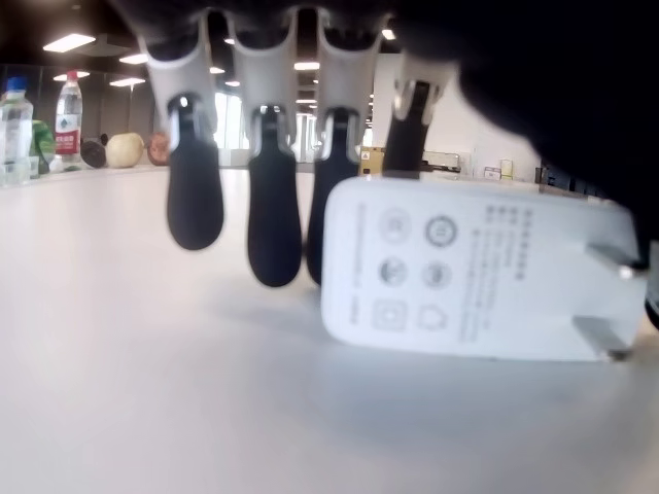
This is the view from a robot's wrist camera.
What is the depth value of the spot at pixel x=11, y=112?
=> Approximately 385 millimeters.
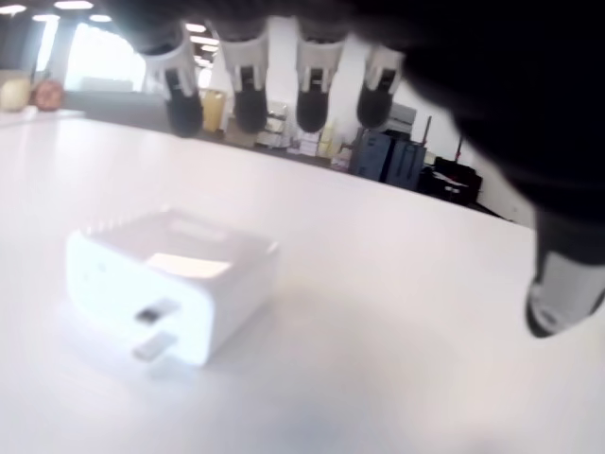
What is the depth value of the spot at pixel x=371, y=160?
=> Approximately 4983 millimeters.
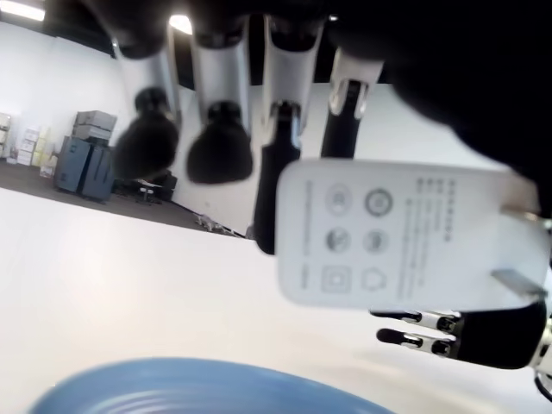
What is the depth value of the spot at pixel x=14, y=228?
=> Approximately 308 millimeters.
